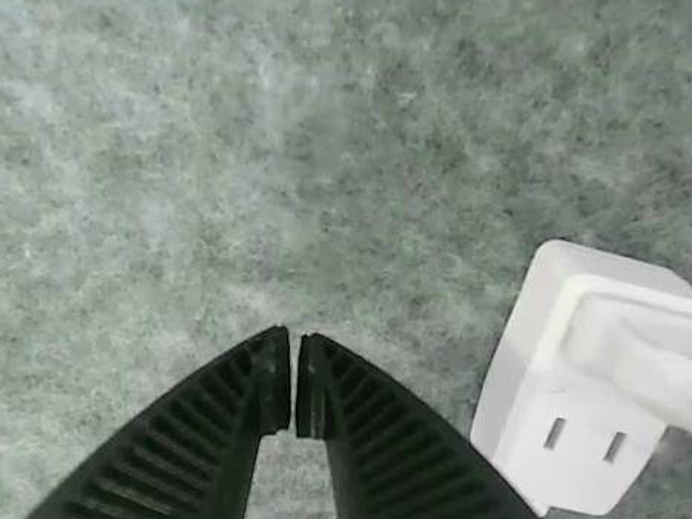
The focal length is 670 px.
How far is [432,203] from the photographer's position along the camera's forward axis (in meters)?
0.131

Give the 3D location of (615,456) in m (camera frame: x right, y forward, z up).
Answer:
(0.051, 0.130, -0.037)

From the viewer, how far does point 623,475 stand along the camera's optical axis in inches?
5.20

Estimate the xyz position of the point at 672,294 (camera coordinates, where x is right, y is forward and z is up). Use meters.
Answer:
(0.057, 0.119, -0.006)

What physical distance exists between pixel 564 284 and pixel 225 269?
6.4 centimetres

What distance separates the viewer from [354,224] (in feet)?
0.435

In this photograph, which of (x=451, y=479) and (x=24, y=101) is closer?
(x=451, y=479)

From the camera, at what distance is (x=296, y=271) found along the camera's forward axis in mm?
135

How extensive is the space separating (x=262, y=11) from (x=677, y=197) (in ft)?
0.284

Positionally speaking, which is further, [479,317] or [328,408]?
[479,317]

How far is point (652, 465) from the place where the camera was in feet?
0.503

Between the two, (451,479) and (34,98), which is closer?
(451,479)

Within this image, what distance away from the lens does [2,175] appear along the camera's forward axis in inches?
5.05

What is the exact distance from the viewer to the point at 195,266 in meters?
0.134

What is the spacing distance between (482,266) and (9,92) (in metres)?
0.097

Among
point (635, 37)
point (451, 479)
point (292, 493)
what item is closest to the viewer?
point (451, 479)

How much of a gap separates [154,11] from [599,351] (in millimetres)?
97

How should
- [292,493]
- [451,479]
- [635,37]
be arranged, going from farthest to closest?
[292,493] → [635,37] → [451,479]

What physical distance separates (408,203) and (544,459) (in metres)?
0.055

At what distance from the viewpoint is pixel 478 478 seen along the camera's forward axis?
0.299 ft

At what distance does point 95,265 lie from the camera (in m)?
0.134

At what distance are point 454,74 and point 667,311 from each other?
5.6 centimetres

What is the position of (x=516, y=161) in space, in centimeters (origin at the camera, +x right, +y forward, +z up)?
(3.3, 12.9, 1.9)
